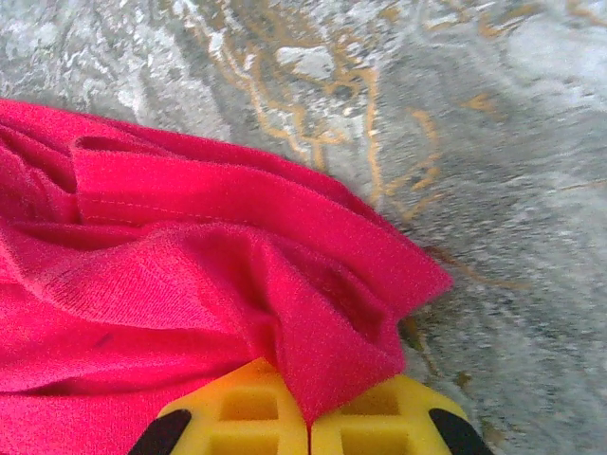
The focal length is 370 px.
Query: Let me check the distance from the t-shirt seen at (190,265) to the spot at pixel (561,346). No need to be exact.
Result: The t-shirt seen at (190,265) and the spot at pixel (561,346) sit about 8 cm from each other.
Query: How far off is the t-shirt seen at (190,265) from whoever took this picture? No need to be exact.
Result: The t-shirt seen at (190,265) has a depth from the camera of 8 cm.
Query: The spot at pixel (285,49) — depth? No need to be exact.
Result: In this image, the depth of the spot at pixel (285,49) is roughly 10 cm.
Query: distance from camera to the spot at pixel (561,346)? No need to be exact.
Result: The range from the camera to the spot at pixel (561,346) is 8 cm.
Query: How much distance separates the camera from the spot at pixel (553,227)? No need to be exact.
Result: The photo places the spot at pixel (553,227) at a depth of 8 cm.
